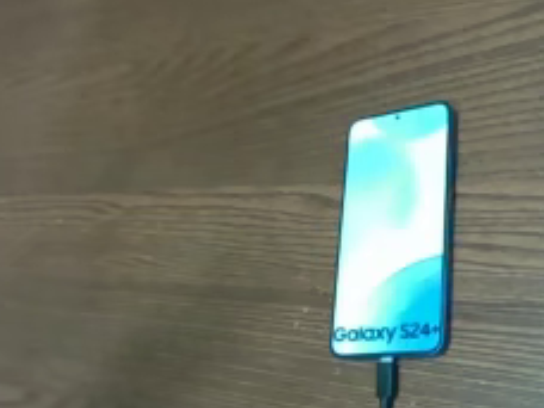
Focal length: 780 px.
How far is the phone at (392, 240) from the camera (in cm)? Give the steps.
Real size ≈ 15.6 cm
Edge pixels: (389, 356), (397, 112)
Apparent size = √((397 - 389)² + (356 - 112)²) = 244 px
Depth = focal length · real size / apparent size = 780 · 15.6 / 244 = 49.9 cm
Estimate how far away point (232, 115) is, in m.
0.587
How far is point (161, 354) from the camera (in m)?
0.545
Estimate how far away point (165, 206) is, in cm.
59.1
